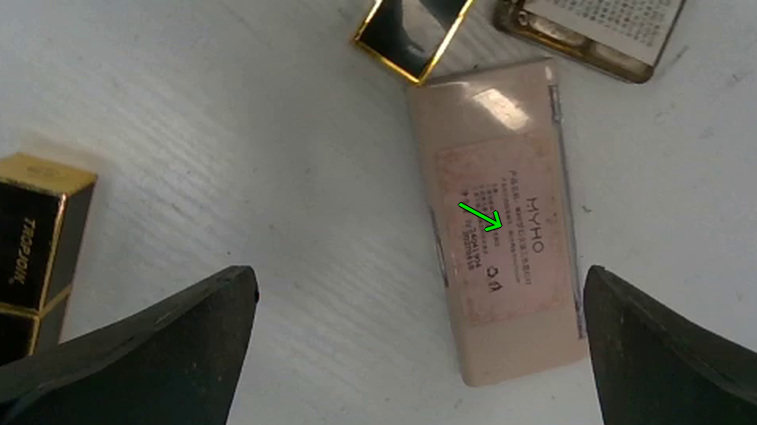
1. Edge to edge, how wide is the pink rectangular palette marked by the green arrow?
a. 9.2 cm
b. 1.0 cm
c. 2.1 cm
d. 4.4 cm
d.
